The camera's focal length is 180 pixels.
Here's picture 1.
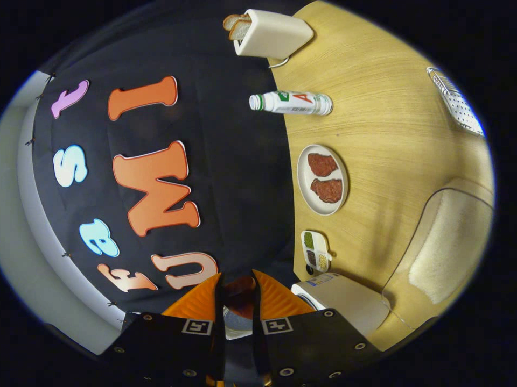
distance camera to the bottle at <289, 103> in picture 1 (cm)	27.8
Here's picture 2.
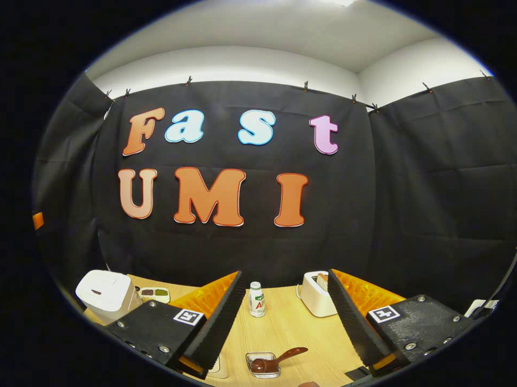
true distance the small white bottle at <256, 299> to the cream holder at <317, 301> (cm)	21.7
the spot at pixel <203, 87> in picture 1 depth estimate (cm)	53.0
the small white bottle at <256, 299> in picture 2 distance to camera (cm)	49.1
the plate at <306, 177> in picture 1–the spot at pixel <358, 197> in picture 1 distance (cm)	22.3
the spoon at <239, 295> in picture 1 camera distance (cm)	10.2
